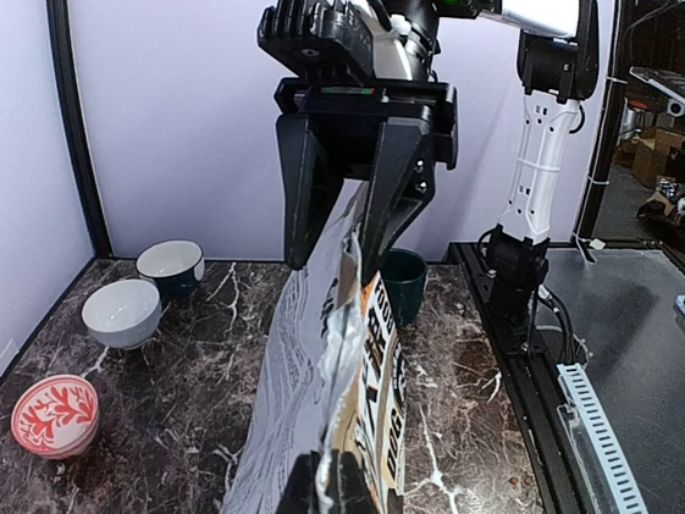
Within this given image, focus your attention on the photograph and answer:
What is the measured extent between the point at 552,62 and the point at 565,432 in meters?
0.435

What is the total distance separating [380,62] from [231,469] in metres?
0.406

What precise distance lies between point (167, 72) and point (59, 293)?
45.4cm

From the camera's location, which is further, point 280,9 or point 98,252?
point 98,252

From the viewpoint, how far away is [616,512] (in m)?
0.329

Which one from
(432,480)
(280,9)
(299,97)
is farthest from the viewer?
(432,480)

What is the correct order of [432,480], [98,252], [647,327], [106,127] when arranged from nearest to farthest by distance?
[432,480] < [647,327] < [106,127] < [98,252]

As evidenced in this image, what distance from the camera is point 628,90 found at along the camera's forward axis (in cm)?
61.6

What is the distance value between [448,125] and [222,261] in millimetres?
602

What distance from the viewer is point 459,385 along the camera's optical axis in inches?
20.01

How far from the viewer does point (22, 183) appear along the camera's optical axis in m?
0.546

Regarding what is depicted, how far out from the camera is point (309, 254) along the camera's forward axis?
21.1 centimetres

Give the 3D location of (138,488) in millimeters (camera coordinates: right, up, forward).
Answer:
(-212, -249, 361)

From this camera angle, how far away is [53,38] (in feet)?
1.836

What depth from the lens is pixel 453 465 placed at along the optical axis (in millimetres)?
408

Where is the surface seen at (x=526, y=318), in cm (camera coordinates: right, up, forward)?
(27.9, -9.3, 59.0)

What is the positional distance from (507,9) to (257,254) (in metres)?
0.649

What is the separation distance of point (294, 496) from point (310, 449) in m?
0.012

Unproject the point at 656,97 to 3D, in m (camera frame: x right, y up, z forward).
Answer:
(0.635, 0.312, 0.636)

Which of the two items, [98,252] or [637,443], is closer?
[637,443]

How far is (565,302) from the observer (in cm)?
64.5

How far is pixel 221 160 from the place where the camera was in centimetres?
72.0

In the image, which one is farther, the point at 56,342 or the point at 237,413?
the point at 56,342
